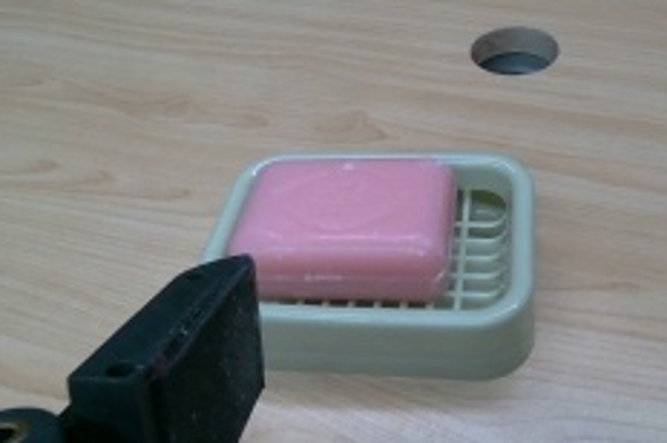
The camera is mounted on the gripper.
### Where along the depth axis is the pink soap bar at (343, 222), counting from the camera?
21.9 centimetres

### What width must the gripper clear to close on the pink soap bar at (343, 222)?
7.7 centimetres

